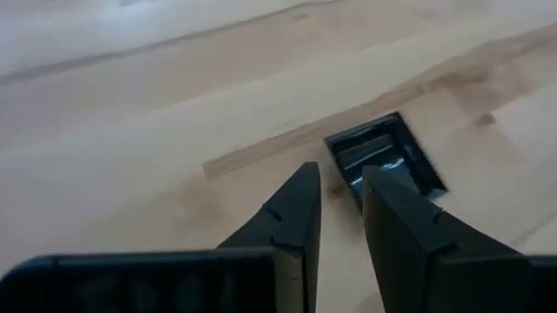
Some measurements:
the square black plate seen at 379,143 left-right offset	Right: 0.033 metres.
the square black plate seen at 379,143 z distance from camera	0.235 metres.
